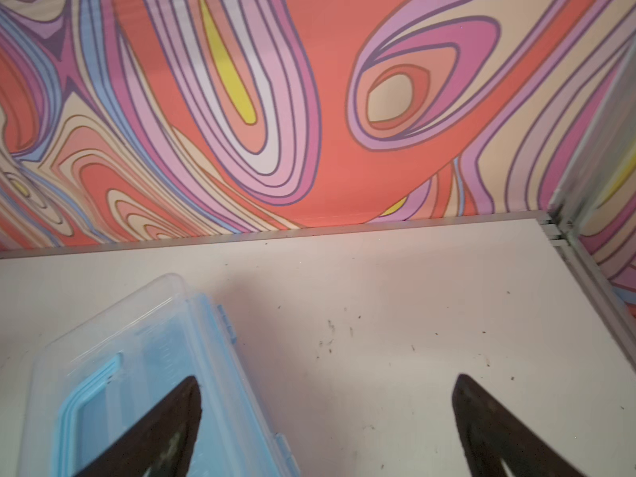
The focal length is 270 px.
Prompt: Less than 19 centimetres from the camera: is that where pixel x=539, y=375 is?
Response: No

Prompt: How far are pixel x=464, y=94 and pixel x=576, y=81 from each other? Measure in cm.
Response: 12.0 centimetres

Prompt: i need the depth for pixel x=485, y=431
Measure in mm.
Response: 75 millimetres

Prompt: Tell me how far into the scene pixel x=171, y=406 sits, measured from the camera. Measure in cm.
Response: 7.9 centimetres

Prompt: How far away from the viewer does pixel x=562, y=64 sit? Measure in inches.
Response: 11.6 inches

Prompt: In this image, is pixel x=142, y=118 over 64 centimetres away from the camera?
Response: No

